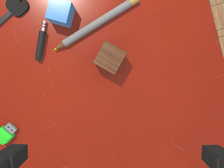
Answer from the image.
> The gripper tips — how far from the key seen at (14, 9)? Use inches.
8.7 inches
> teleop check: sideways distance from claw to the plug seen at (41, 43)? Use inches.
3.6 inches left
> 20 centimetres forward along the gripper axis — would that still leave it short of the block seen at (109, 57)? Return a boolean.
false
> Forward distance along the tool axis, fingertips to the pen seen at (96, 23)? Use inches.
4.9 inches
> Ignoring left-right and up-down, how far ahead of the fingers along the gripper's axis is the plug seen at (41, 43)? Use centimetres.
12.3 centimetres
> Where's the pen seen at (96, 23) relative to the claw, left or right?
left
